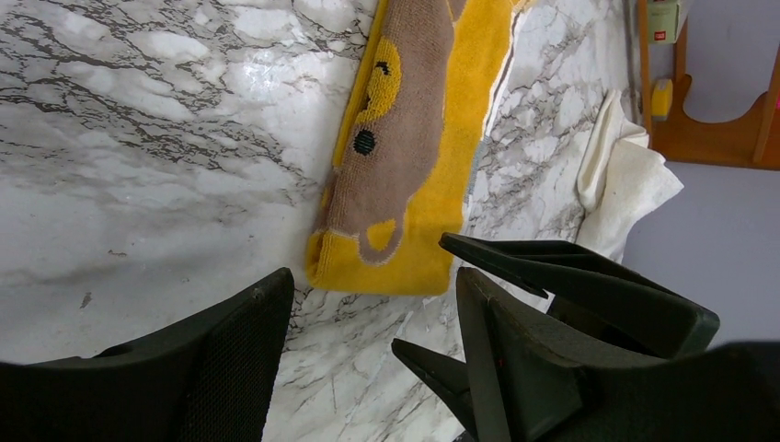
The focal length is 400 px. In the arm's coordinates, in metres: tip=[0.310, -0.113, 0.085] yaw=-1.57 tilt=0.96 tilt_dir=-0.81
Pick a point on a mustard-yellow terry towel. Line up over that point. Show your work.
Mustard-yellow terry towel: at (437, 57)
Going straight down, the gripper lands at: (269, 235)
Offset right in the image ~ 0.094 m
Offset up in the image ~ 0.088 m
Image right, in the arm's axes = (cos(yaw), sin(yaw)) = (cos(-1.57), sin(-1.57)) = (0.001, -1.000)
Image up, in the arm's axes = (-sin(yaw), cos(yaw)) = (1.000, 0.001)
Move = offset right * image right + offset up * image up = 0.094 * (0.001, -1.000) + 0.088 * (1.000, 0.001) = (0.088, -0.094) m
Goal = tip + move = (0.310, -0.113) + (0.088, -0.094) = (0.398, -0.207) m
Length of the move = sqrt(0.088**2 + (-0.094)**2) = 0.129 m
Already lined up (within 0.02 m)? 0.129 >= 0.02, so no
